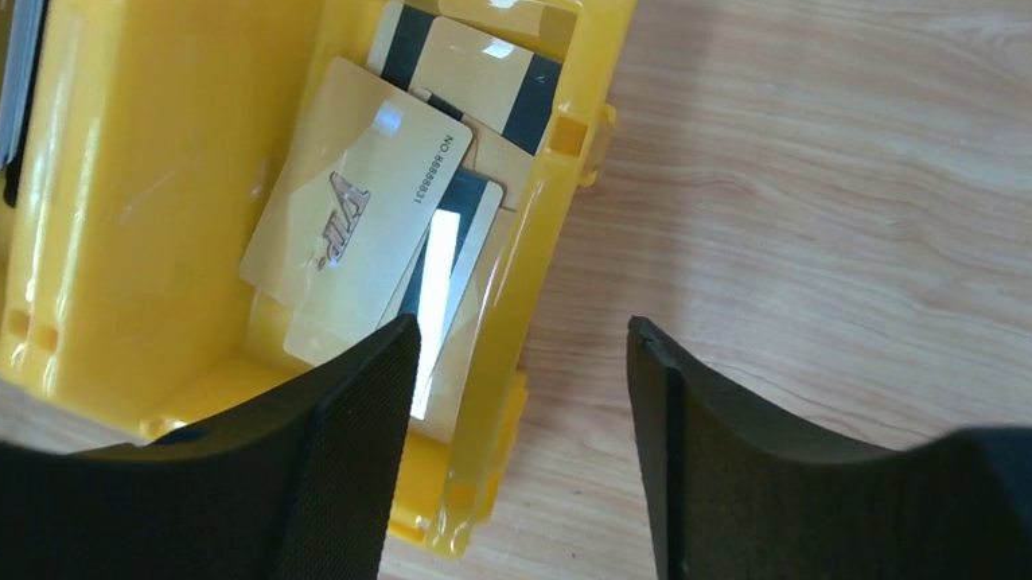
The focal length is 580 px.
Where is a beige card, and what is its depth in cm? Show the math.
Pixel: (363, 182)
Edge pixels: (296, 309), (405, 93)
Span in pixels = √((405 − 296)² + (309 − 93)²) = 242 px
Physical span ≈ 8.4 cm
Depth = focal length × physical span ÷ span in pixels = 580 × 8.4 ÷ 242 = 20.1 cm
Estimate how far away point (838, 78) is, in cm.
18.1
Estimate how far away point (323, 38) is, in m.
0.195
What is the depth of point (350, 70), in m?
0.191
